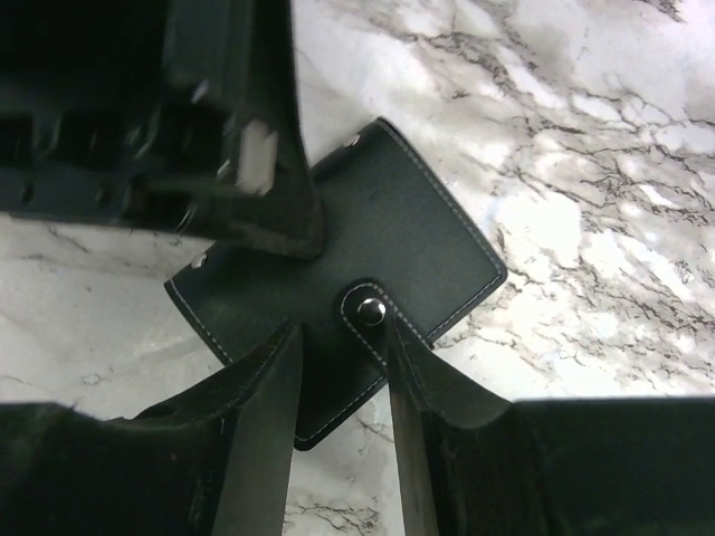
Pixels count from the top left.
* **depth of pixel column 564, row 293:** 191 millimeters.
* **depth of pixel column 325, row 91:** 178 millimeters.
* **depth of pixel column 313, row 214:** 146 millimeters.
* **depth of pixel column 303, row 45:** 176 millimeters.
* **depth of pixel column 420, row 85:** 183 millimeters.
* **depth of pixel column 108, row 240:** 166 millimeters.
